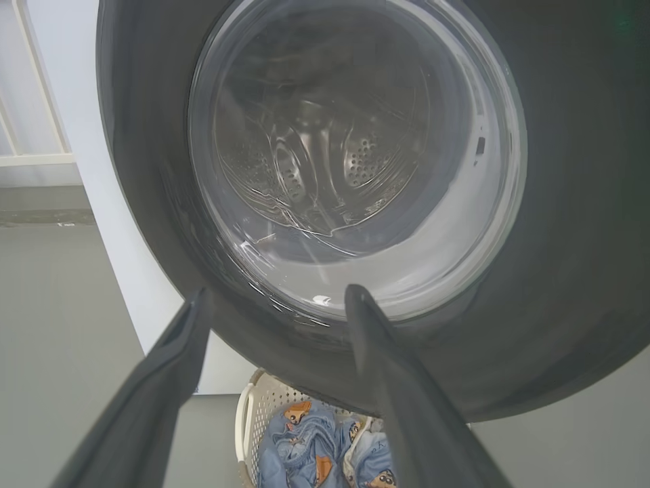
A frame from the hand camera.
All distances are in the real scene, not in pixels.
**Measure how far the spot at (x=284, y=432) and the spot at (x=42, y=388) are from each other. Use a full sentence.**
Going straight from the spot at (x=284, y=432) to the spot at (x=42, y=388) covers 49.0cm.

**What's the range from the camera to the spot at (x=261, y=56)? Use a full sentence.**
Seen from the camera, the spot at (x=261, y=56) lies at a depth of 34.1cm.

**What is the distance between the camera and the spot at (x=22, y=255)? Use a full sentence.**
The spot at (x=22, y=255) sits 90.2cm from the camera.

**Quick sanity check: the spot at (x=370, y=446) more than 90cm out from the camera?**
nope

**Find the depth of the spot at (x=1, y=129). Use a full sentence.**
Relative to the camera, the spot at (x=1, y=129) sits at a depth of 91.7cm.

